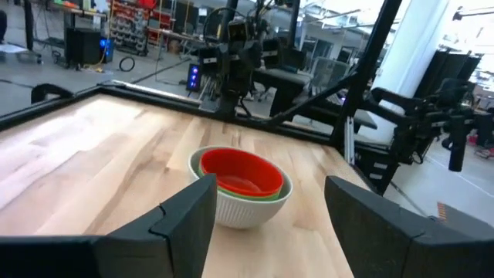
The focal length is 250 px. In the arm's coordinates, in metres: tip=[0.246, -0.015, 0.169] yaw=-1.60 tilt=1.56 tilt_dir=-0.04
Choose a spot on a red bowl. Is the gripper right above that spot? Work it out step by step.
Red bowl: pixel (243, 174)
Where the gripper would land: below the picture
Offset right in the picture ≈ 0.015 m
Offset up in the picture ≈ 0.264 m
Picture right, in the arm's axes = (cos(yaw), sin(yaw)) = (cos(-1.60), sin(-1.60)) = (-0.029, -1.000)
Picture up, in the arm's axes = (-sin(yaw), cos(yaw)) = (1.000, -0.029)
Move = offset right × picture right + offset up × picture up = 0.015 × (-0.029, -1.000) + 0.264 × (1.000, -0.029) = (0.264, -0.023) m
Target = tip + move = (0.246, -0.015) + (0.264, -0.023) = (0.510, -0.038) m
Length of the move = √(0.264² + (-0.023)²) = 0.265 m
Lined up (within 0.02 m)? 0.265 ≥ 0.02, so no
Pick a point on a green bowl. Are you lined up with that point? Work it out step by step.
Green bowl: pixel (272, 196)
Where the gripper would land: below the picture
Offset right in the picture ≈ 0.048 m
Offset up in the picture ≈ 0.174 m
Picture right, in the arm's axes = (cos(yaw), sin(yaw)) = (cos(-1.60), sin(-1.60)) = (-0.029, -1.000)
Picture up, in the arm's axes = (-sin(yaw), cos(yaw)) = (1.000, -0.029)
Move = offset right × picture right + offset up × picture up = 0.048 × (-0.029, -1.000) + 0.174 × (1.000, -0.029) = (0.173, -0.053) m
Target = tip + move = (0.246, -0.015) + (0.173, -0.053) = (0.419, -0.068) m
Length of the move = √(0.173² + (-0.053)²) = 0.181 m
Lined up (within 0.02 m)? 0.181 ≥ 0.02, so no
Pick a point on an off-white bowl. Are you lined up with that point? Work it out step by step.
Off-white bowl: pixel (240, 212)
Where the gripper would land: below the picture
Offset right in the picture ≈ 0.010 m
Offset up in the picture ≈ 0.140 m
Picture right, in the arm's axes = (cos(yaw), sin(yaw)) = (cos(-1.60), sin(-1.60)) = (-0.029, -1.000)
Picture up, in the arm's axes = (-sin(yaw), cos(yaw)) = (1.000, -0.029)
Move = offset right × picture right + offset up × picture up = 0.010 × (-0.029, -1.000) + 0.140 × (1.000, -0.029) = (0.140, -0.014) m
Target = tip + move = (0.246, -0.015) + (0.140, -0.014) = (0.386, -0.029) m
Length of the move = √(0.140² + (-0.014)²) = 0.141 m
Lined up (within 0.02 m)? 0.141 ≥ 0.02, so no
